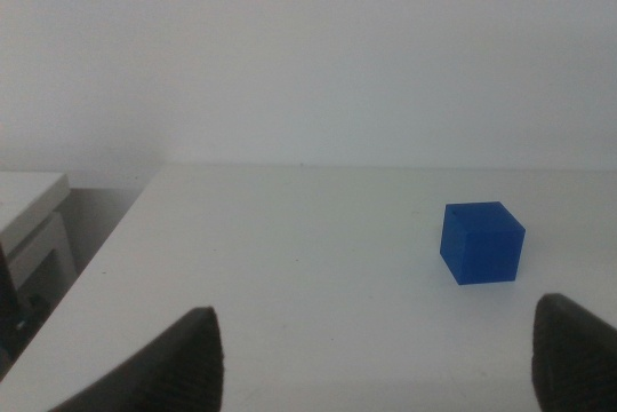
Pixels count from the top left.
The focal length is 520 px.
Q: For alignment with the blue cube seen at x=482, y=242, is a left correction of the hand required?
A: no
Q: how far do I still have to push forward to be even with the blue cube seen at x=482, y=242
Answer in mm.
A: 283 mm
